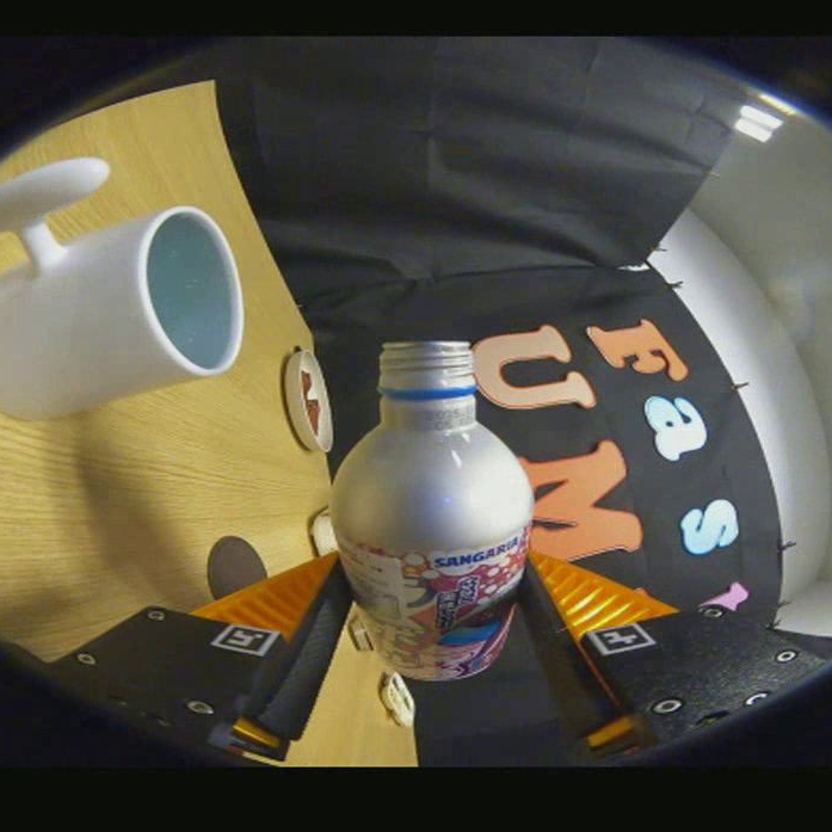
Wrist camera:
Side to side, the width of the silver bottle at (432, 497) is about 5.8 cm.
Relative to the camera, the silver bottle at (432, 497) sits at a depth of 9.9 cm.
